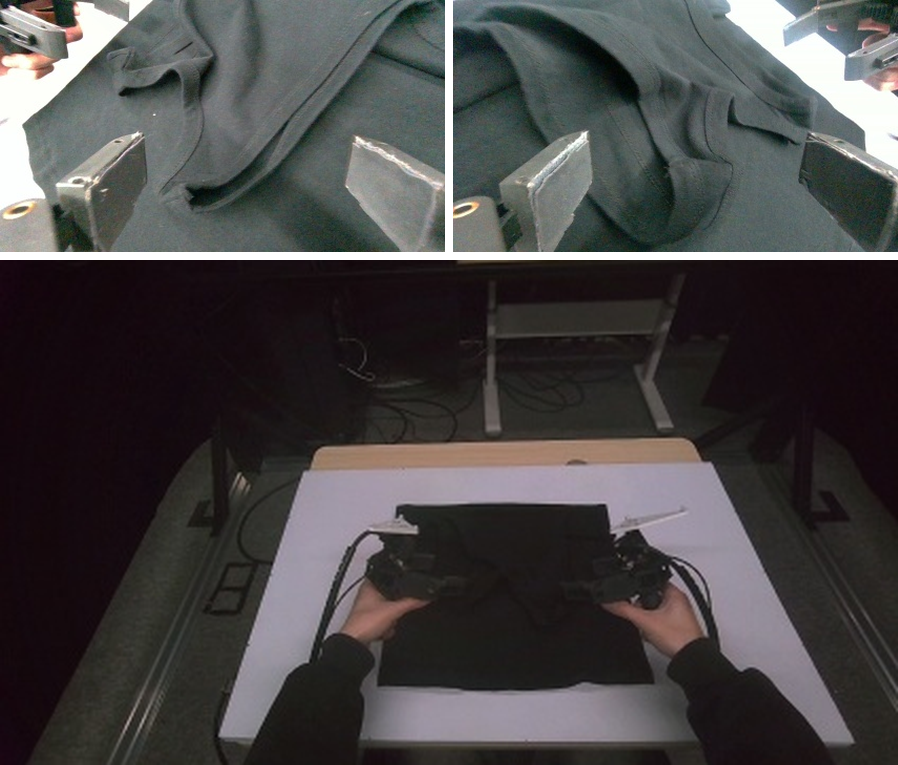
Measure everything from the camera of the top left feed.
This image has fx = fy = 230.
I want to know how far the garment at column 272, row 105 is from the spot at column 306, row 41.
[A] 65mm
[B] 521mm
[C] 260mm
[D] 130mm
[A] 65mm
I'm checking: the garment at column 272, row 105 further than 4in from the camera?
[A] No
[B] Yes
[B] Yes
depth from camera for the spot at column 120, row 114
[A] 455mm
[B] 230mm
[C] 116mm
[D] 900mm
[B] 230mm
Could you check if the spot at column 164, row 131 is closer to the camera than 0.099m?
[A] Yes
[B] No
[B] No
